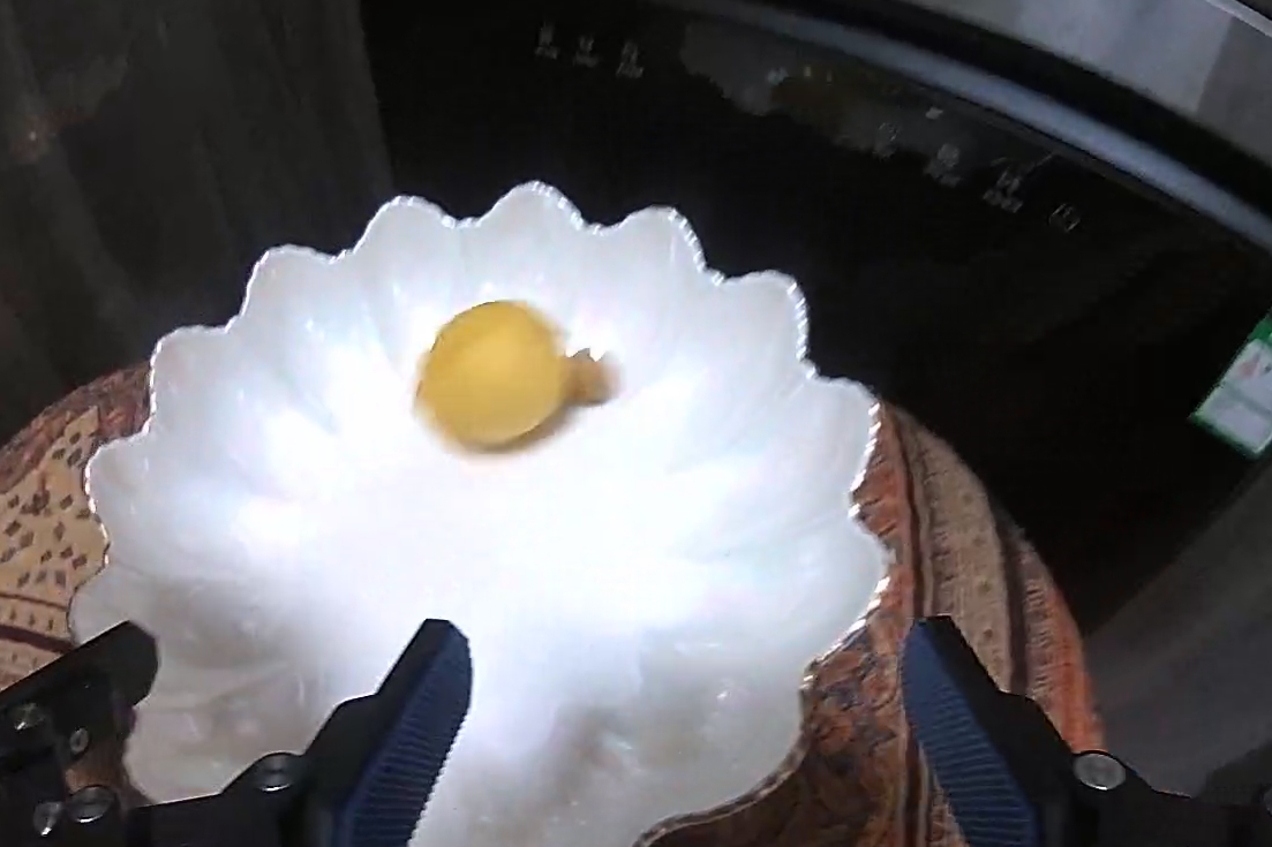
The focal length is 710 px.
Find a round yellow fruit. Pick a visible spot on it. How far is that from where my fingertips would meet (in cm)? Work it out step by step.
Where the fingertips would meet: pixel (689, 632), depth ≈ 12.9 cm
Round yellow fruit: pixel (498, 373), depth ≈ 26.2 cm
Forward = object depth − fingertip depth = 26.2 − 12.9 = 13.3 cm
Right of the fingertips ≈ -7.1 cm
Down from the fingertips ≈ -6.0 cm
Straight-line distance = √(forward² + right² + down²) = √(13.3² + (-7.1)² + (-6.0)²) = 16.2 cm
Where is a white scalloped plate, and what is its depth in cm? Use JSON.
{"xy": [646, 576], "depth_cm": 25.7}
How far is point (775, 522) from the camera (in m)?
0.241
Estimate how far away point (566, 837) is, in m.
0.172
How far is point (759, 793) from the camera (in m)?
0.157
